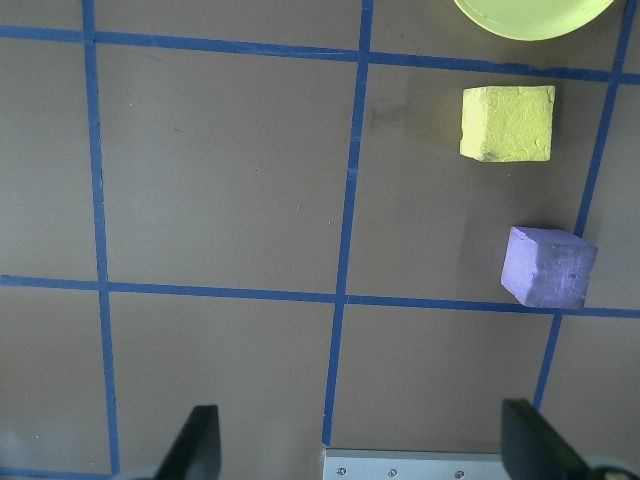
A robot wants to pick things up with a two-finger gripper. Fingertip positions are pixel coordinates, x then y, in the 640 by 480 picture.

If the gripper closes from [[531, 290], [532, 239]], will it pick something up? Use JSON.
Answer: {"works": false, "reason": "too_narrow"}

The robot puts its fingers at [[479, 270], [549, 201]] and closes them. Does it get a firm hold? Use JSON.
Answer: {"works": false, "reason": "slips"}

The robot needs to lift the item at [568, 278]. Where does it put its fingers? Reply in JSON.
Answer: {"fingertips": [[505, 292], [586, 238]]}

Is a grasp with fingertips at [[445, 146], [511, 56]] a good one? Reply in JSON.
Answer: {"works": false, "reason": "slips"}

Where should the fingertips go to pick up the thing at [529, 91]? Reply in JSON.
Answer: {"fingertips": [[468, 163], [535, 76]]}

